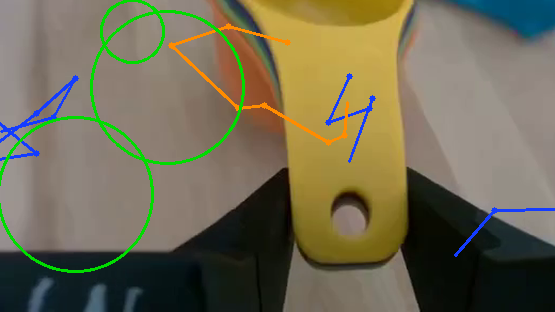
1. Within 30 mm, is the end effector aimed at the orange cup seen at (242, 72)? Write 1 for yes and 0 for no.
0
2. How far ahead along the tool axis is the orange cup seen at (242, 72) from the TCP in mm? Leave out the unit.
52
